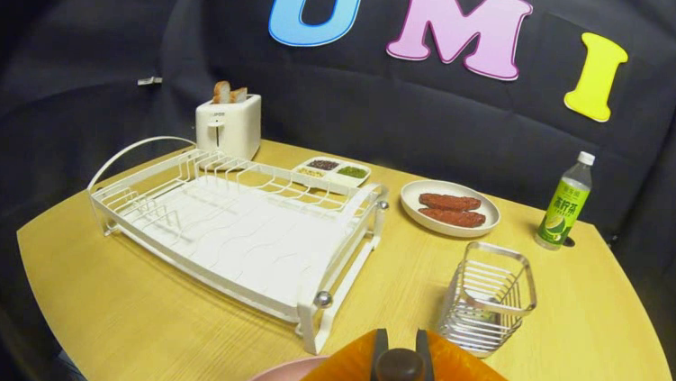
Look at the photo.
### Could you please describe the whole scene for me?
A wooden table stands in front of a dark backdrop decorated with large letters. On it are an empty dish rack, a toaster holding bread, a divided dish of small food items, a plate with two reddish-brown pieces of food, a bottle and a metal wire basket. Part of the gripper can be seen at the bottom edge.

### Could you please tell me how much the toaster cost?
Sorry, the photo can't show that.

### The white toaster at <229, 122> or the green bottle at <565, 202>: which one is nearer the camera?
The green bottle.

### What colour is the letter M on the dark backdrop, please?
The letter M is pink.

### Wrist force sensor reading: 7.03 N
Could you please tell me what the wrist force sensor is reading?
The wrist force sensor is reading 7.03 N.

